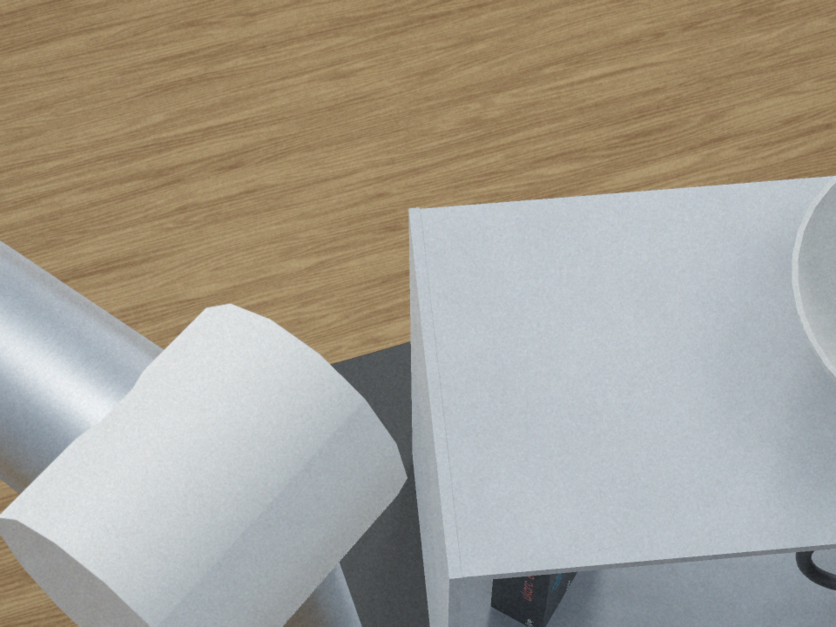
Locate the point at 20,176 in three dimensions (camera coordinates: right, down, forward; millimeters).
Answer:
(-518, -179, 2267)

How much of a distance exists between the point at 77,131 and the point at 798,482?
1618 millimetres

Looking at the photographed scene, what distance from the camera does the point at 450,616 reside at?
0.87 meters

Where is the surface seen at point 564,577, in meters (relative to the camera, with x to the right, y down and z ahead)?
(0.092, 0.166, 1.096)

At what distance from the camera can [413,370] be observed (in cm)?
105.7

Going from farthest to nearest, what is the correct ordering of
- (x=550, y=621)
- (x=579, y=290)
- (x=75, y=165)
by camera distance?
1. (x=75, y=165)
2. (x=550, y=621)
3. (x=579, y=290)

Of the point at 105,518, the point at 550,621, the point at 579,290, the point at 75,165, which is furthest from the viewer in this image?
the point at 75,165

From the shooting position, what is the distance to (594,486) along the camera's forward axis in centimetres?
85.1

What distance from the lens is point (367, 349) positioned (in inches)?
83.83

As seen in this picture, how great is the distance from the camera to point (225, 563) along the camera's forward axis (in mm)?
588

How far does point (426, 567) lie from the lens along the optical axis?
3.632 ft

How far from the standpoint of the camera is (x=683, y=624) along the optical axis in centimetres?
112.1

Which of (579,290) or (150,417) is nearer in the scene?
(150,417)

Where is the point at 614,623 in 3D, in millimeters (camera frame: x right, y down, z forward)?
(127, 199, 1122)

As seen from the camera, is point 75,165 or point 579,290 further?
point 75,165

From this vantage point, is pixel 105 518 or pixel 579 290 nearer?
pixel 105 518

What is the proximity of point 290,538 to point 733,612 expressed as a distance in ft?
1.93

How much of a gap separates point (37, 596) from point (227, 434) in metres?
1.44

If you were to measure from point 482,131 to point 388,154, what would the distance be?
0.422 feet

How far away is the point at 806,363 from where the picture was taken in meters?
0.89

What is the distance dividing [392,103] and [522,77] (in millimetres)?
180

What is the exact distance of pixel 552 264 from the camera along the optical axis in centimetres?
91.8

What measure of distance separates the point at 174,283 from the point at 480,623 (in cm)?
113.8
